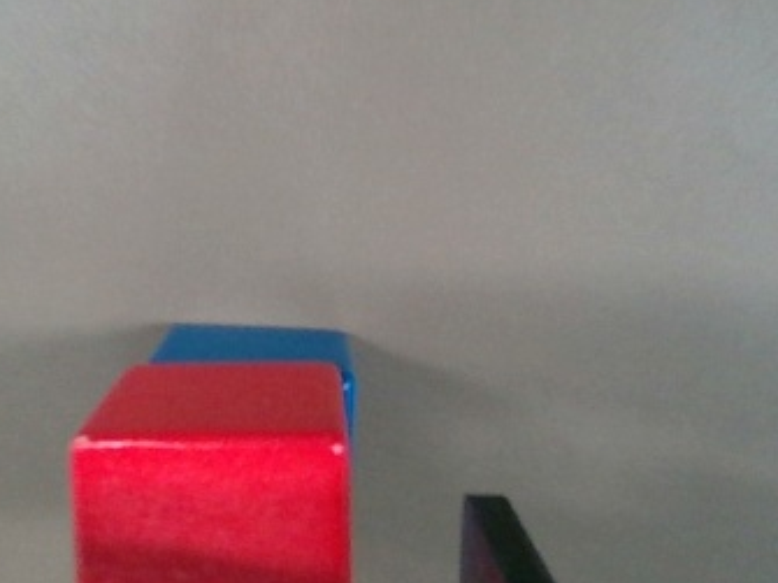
The gripper-frame move from the fingertips to the blue block at (191, 342) is 0in to the left, 0in up and 3in forward.
